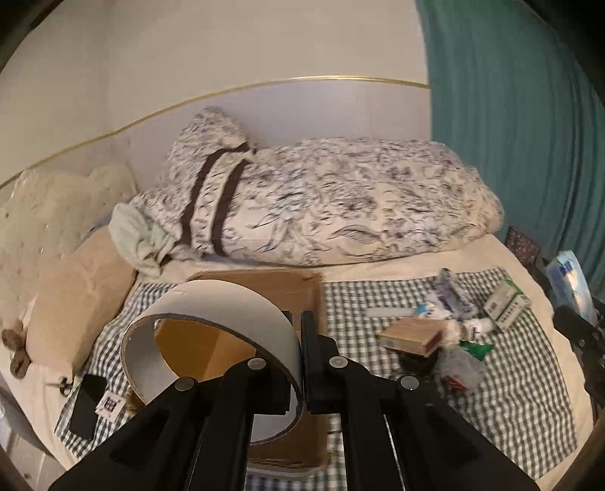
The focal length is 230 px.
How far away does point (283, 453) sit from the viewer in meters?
0.250

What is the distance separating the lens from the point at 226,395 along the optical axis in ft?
0.199

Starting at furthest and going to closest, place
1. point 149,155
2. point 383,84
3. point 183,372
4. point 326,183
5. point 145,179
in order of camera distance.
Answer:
point 145,179, point 149,155, point 383,84, point 326,183, point 183,372

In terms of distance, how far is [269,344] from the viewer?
0.076 m

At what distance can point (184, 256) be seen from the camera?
709 mm

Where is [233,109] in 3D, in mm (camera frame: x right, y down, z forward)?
(-337, -833, 1074)

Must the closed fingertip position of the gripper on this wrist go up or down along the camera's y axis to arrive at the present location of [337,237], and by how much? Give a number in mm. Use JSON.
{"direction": "up", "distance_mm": 89}

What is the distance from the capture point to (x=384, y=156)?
2.385 feet

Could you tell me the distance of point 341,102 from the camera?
99.6 cm

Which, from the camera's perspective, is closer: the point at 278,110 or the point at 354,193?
the point at 354,193

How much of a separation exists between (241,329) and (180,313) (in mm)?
22

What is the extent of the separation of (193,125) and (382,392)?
1052mm

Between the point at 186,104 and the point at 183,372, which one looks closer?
the point at 183,372

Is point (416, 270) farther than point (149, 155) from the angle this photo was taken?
No

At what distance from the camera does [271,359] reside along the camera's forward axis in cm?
7.4

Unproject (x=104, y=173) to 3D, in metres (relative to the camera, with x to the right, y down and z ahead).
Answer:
(-1.259, -0.570, 1.096)

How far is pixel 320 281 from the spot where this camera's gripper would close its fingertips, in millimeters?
213

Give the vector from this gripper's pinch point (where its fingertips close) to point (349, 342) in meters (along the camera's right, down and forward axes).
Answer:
(0.106, 0.122, 0.284)

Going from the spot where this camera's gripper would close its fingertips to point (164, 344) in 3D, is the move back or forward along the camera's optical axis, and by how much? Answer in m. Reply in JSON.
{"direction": "forward", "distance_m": 0.155}

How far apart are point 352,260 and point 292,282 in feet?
0.886

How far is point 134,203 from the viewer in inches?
26.06

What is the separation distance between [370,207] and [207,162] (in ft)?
1.572

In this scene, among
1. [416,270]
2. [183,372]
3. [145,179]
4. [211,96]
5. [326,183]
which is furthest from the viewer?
[145,179]

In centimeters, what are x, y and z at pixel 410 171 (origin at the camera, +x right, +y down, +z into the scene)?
(40.7, -30.8, 70.2)

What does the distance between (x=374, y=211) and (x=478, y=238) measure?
0.428 m

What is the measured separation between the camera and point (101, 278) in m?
0.506
